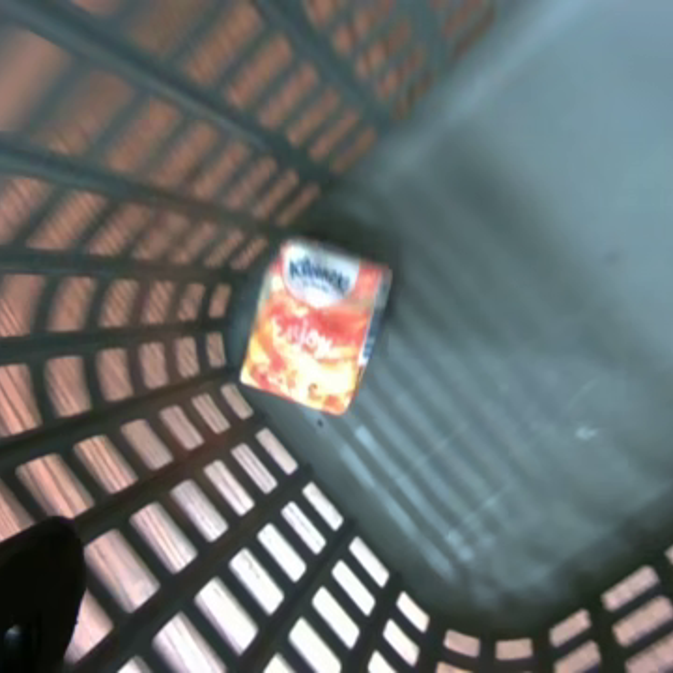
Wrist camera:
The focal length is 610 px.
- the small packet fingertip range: 20.2 centimetres.
